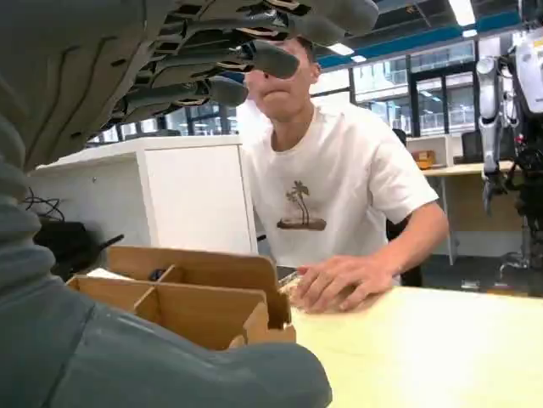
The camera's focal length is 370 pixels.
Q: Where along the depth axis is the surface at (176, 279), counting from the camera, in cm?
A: 29.2 cm, roughly.
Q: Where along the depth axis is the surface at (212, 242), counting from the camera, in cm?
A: 58.8 cm, roughly.
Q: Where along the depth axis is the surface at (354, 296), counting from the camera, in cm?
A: 45.5 cm, roughly.
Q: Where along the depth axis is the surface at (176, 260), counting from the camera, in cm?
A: 29.4 cm, roughly.
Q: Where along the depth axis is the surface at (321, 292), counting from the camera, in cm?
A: 46.1 cm, roughly.
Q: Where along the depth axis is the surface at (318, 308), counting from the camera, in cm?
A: 45.6 cm, roughly.
